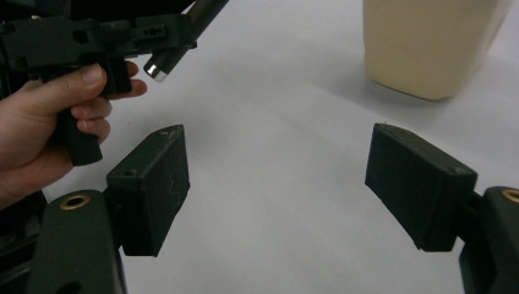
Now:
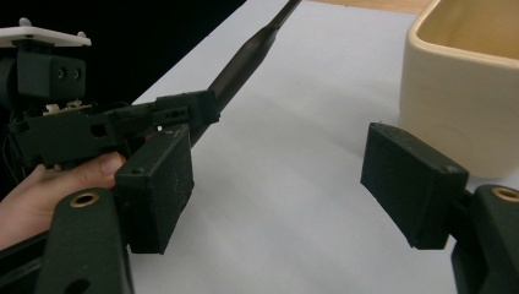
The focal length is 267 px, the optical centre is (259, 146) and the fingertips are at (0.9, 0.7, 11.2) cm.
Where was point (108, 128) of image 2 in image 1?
[89, 34]
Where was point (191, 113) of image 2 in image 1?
[168, 32]
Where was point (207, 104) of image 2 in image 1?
[183, 26]
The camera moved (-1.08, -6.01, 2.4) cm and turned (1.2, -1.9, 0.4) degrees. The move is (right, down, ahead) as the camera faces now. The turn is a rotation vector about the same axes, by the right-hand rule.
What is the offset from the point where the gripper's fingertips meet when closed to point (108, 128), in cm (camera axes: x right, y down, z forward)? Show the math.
Same point in image 1: (89, 34)
Lens distortion: small
Without the rotation = (89, 34) rotated by (-1.2, 1.9, -0.4) degrees = (102, 44)
Shift in y = 44 - 128 = -84 px
Pixels from centre = 44 - 146 = -102 px
Depth = (focal length * move down - pixels from centre * move ahead) / shift = (267 * (-6.01) - (-102) * 2.4) / (-84) = (-1604.67 - (-244.8)) / (-84) = -1359.87 / (-84) = 16.2 cm
Right of the camera = (x - centre x) * depth / focal length = (108 - 259) * 16.2 / 267 = -9.2 cm
Down from the camera = (y - centre y) * depth / focal length = (128 - 146) * 16.2 / 267 = -1.1 cm
From the fingertips = (right, down, depth) - fingertips = (-9.2, -1.1, 16.2) - (0.9, 0.7, 11.2) = (-10.1, -1.8, 5.0) cm
If I closed now, would that point be between the fingertips? no
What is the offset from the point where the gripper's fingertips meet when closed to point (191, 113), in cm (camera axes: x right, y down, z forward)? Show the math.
Same point in image 1: (168, 32)
Lens distortion: small
Without the rotation = (168, 32) rotated by (-1.2, 1.9, -0.4) degrees = (178, 40)
Shift in y = 40 - 113 = -73 px
Pixels from centre = 40 - 146 = -106 px
Depth = (focal length * move down - pixels from centre * move ahead) / shift = (267 * (-6.01) - (-106) * 2.4) / (-73) = (-1604.67 - (-254.4)) / (-73) = -1350.27 / (-73) = 18.5 cm
Right of the camera = (x - centre x) * depth / focal length = (191 - 259) * 18.5 / 267 = -4.7 cm
Down from the camera = (y - centre y) * depth / focal length = (113 - 146) * 18.5 / 267 = -2.3 cm
From the fingertips = (right, down, depth) - fingertips = (-4.7, -2.3, 18.5) - (0.9, 0.7, 11.2) = (-5.6, -3.0, 7.3) cm
If I closed now, would that point be between the fingertips? no
